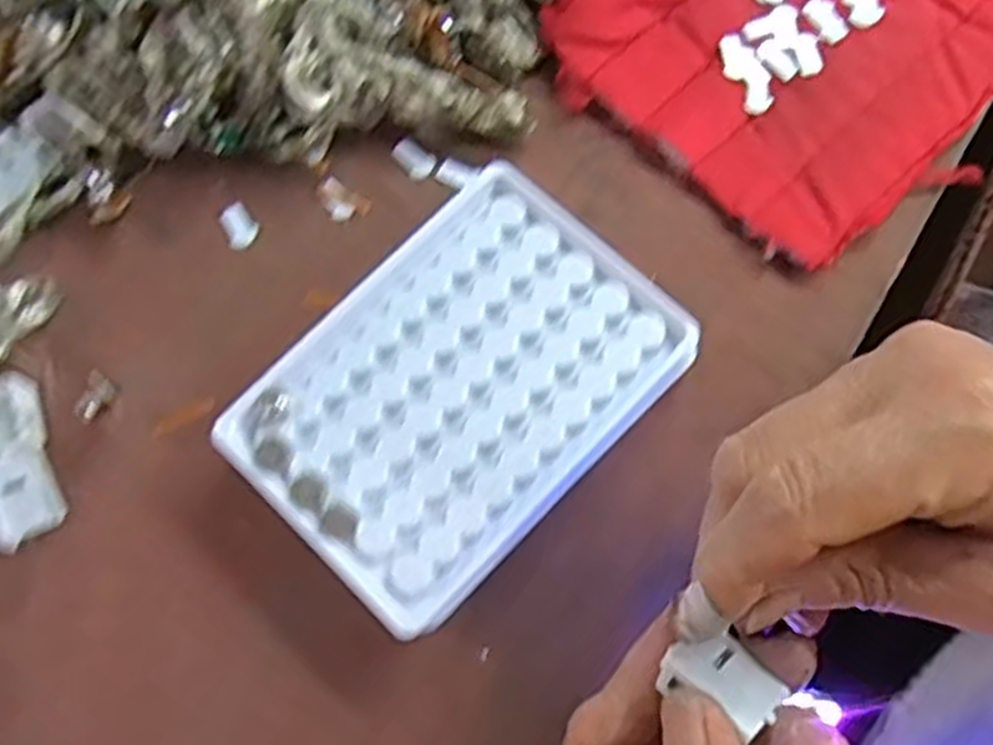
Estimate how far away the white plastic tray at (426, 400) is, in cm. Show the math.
Edges: (308, 546), (608, 245)
Physical span ≈ 14.0 cm
Span in the image = √((608 − 308)² + (546 − 245)²) = 425 px
Focal length ≈ 920 px
Distance = focal length × physical span / span in the image = 920 × 14.0 / 425 = 30.3 cm
